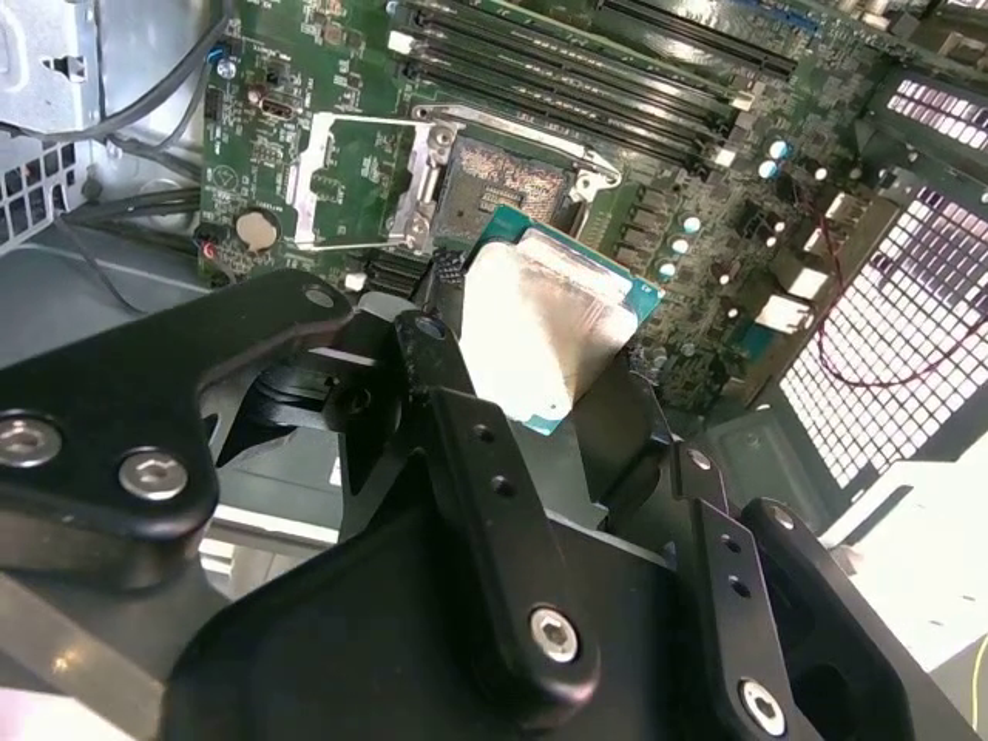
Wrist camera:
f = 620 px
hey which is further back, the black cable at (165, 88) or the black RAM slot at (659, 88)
the black RAM slot
